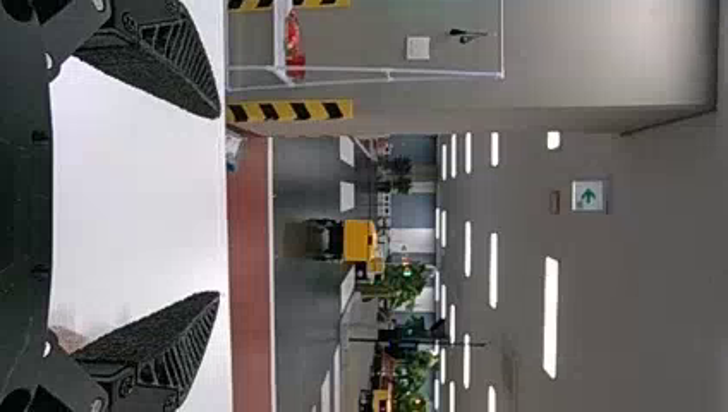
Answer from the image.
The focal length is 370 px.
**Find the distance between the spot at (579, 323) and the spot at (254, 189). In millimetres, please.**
Roughly 3066 mm.

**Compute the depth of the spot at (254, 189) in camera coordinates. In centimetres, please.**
Roughly 278.6 cm.

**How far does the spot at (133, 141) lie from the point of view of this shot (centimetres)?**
Roughly 39.8 cm.

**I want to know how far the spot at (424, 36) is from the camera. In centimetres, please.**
Roughly 202.5 cm.

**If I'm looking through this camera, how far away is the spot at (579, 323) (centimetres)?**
Roughly 334.4 cm.

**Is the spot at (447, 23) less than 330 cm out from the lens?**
Yes.

